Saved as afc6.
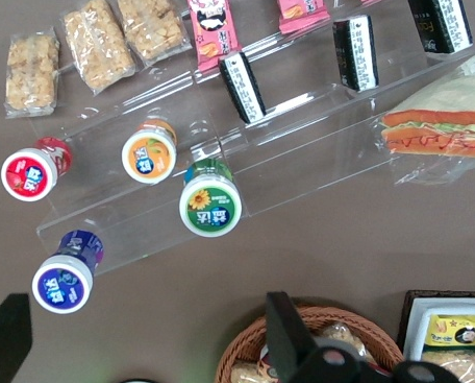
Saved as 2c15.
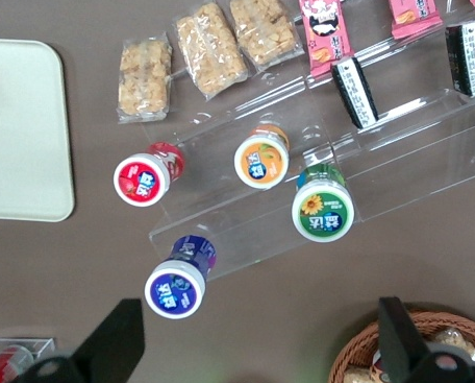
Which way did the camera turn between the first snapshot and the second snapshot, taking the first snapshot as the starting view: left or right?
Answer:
Left.
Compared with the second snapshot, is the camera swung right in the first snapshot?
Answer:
Yes.
